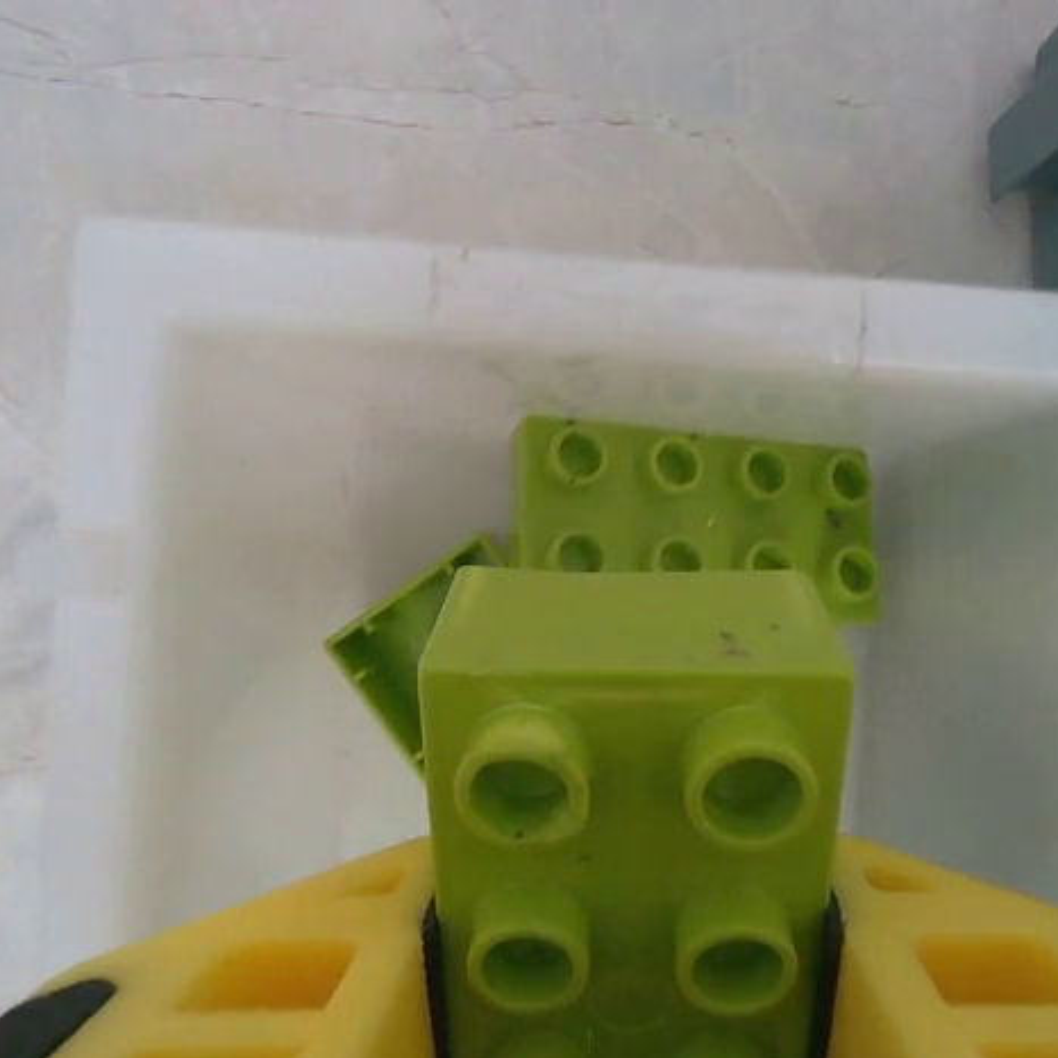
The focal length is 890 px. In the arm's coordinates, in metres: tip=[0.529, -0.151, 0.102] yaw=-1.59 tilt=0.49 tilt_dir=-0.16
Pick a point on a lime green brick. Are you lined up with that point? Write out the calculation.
Lime green brick: pixel (636, 727)
Going straight down, the gripper lands at: (630, 885)
Error right in the image: about -0.001 m
Error up in the image: about 0.021 m
Image right, in the arm's axes = (cos(yaw), sin(yaw)) = (cos(-1.59), sin(-1.59)) = (-0.019, -1.000)
Image up, in the arm's axes = (-sin(yaw), cos(yaw)) = (1.000, -0.019)
Move = error right * image right + error up * image up = -0.001 * (-0.019, -1.000) + 0.021 * (1.000, -0.019) = (0.021, 0.001) m
Goal = tip + move = (0.529, -0.151) + (0.021, 0.001) = (0.550, -0.150) m
Distance to move = sqrt(0.021^2 + 0.001^2) = 0.021 m
Lined up (within 0.02 m)? 0.021 >= 0.02, so no
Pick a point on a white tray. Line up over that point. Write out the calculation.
White tray: pixel (250, 255)
Going straight down, the gripper lands at: (630, 885)
Error right in the image: about -0.038 m
Error up in the image: about 0.065 m
Image right, in the arm's axes = (cos(yaw), sin(yaw)) = (cos(-1.59), sin(-1.59)) = (-0.019, -1.000)
Image up, in the arm's axes = (-sin(yaw), cos(yaw)) = (1.000, -0.019)
Move = error right * image right + error up * image up = -0.038 * (-0.019, -1.000) + 0.065 * (1.000, -0.019) = (0.066, 0.037) m
Goal = tip + move = (0.529, -0.151) + (0.066, 0.037) = (0.595, -0.114) m
Distance to move = sqrt(0.066^2 + 0.037^2) = 0.076 m
Lined up before moving (within 0.02 m)? 0.076 >= 0.02, so no
